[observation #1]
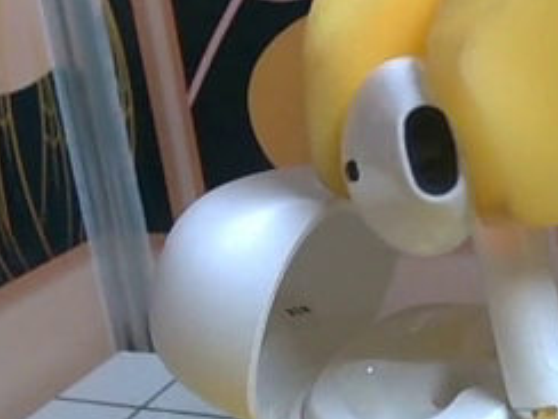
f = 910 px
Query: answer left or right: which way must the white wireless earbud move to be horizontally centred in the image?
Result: left
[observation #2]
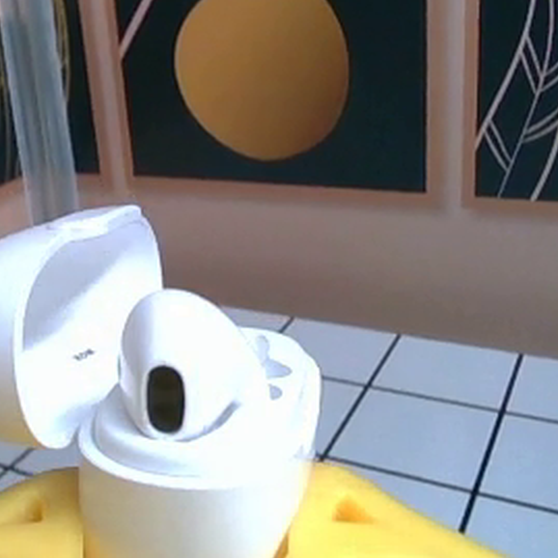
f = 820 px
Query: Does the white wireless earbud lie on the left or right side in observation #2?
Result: left
